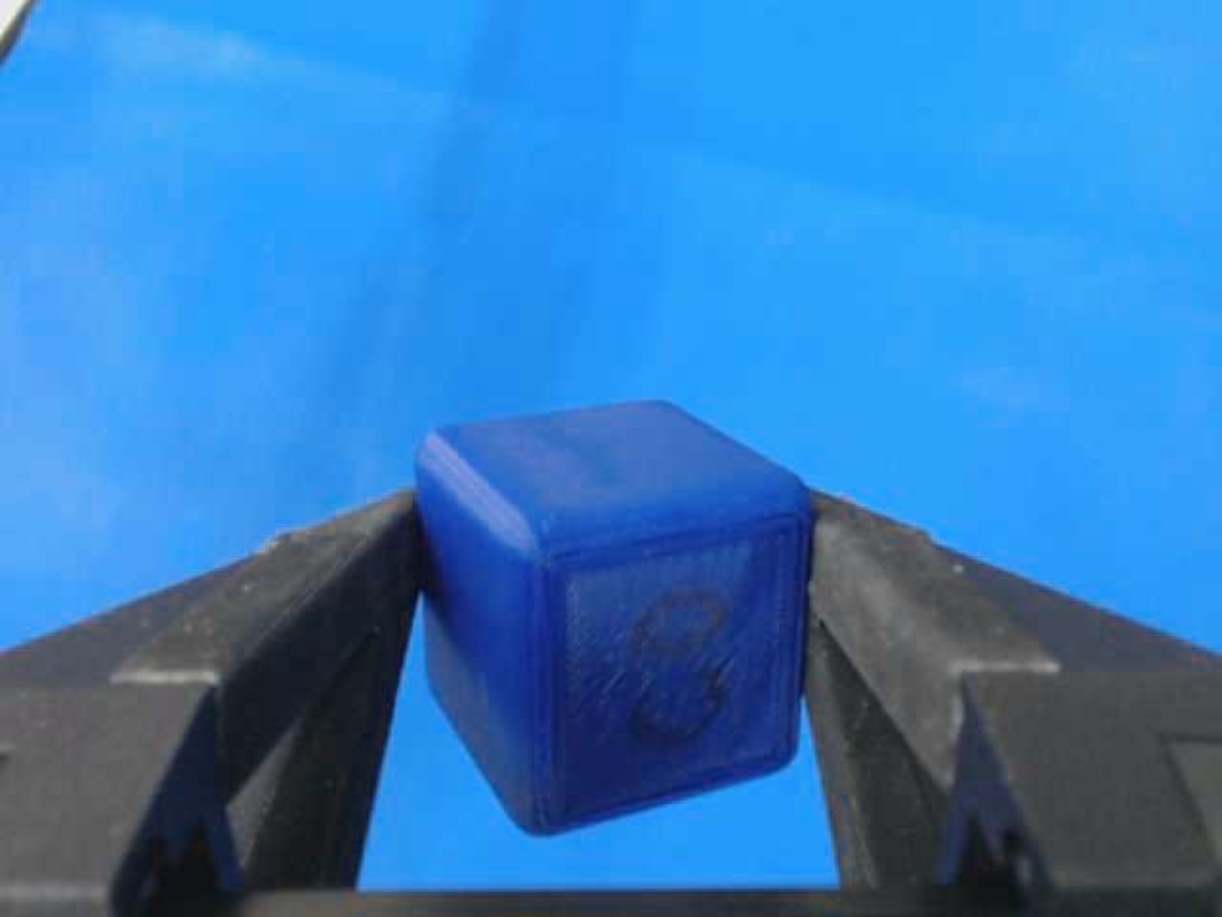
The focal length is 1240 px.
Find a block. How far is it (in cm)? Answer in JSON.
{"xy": [615, 612], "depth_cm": 13.0}
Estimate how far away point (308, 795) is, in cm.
12.2
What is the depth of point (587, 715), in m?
0.132
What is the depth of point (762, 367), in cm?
38.4
